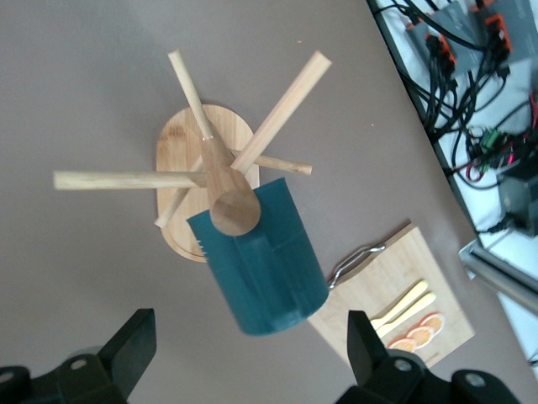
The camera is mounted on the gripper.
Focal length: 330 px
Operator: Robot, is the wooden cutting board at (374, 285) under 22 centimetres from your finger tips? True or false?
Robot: False
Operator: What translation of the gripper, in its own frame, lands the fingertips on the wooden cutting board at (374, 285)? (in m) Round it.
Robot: Right by 0.19 metres, down by 0.11 metres and forward by 0.39 metres
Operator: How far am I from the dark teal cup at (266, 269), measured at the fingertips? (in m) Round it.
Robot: 0.04 metres
